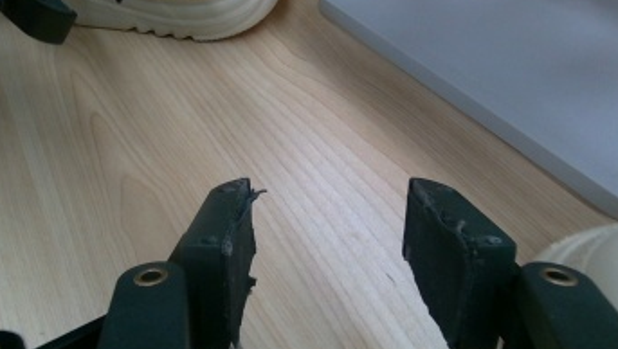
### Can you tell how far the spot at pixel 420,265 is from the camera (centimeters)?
Roughly 9.0 centimeters.

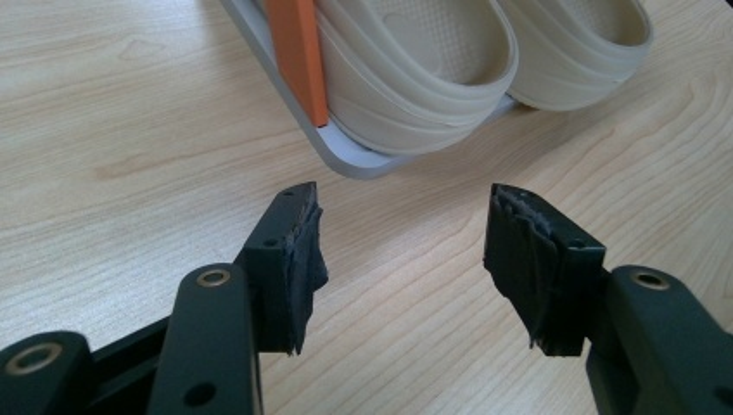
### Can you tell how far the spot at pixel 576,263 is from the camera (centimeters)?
Roughly 7.1 centimeters.

